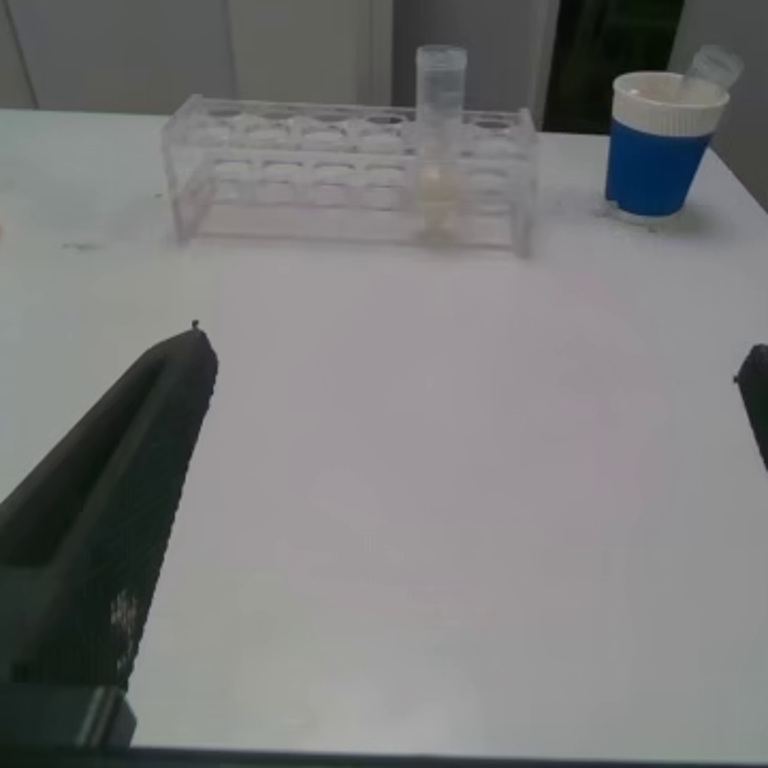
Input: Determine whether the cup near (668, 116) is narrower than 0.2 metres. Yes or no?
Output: Yes.
